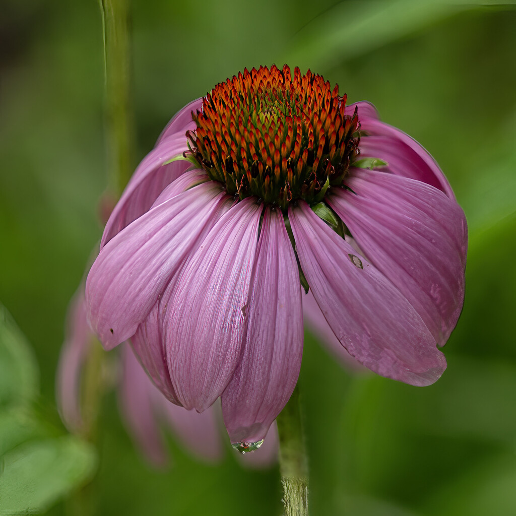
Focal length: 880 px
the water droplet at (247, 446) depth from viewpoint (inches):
6.1
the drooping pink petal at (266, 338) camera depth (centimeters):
15.0
